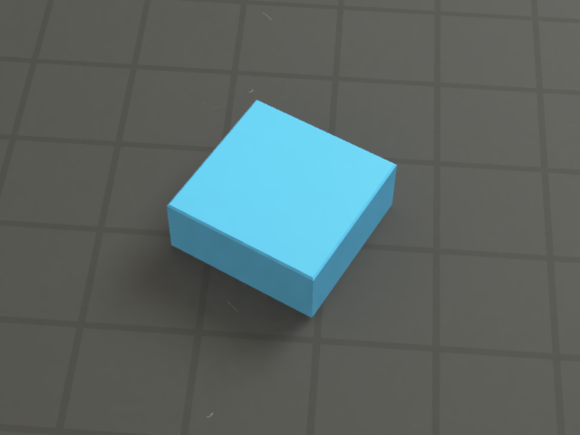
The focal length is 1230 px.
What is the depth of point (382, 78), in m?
0.541
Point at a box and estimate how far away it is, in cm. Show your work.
Pixel: (282, 207)
Edge pixels: (203, 163), (362, 245)
Apparent size = √((362 − 203)² + (245 − 163)²) = 179 px
Actual size ≈ 7.0 cm
Distance from the camera = focal length × actual size ÷ apparent size = 1230 × 7.0 ÷ 179 = 48.1 cm
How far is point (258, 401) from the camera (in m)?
0.446
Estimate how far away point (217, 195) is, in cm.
46.8
